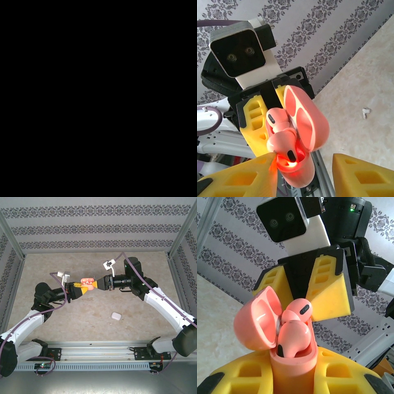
- the loose white earbud seen at (365,111) camera distance: 46.0 centimeters
- depth reading for the case seen at (309,119): 8.7 centimeters
- farther from camera (the spot at (367,80) vs the spot at (286,20)): The spot at (286,20)
- true distance the case seen at (309,119) to the loose white earbud seen at (365,111): 42.3 centimeters
- direct distance the spot at (286,20)–the spot at (241,117): 55.8 centimeters
- nearer to lens (the spot at (229,87) / the spot at (363,49)): The spot at (229,87)
- line length the spot at (367,80) to the spot at (229,87): 44.2 centimeters
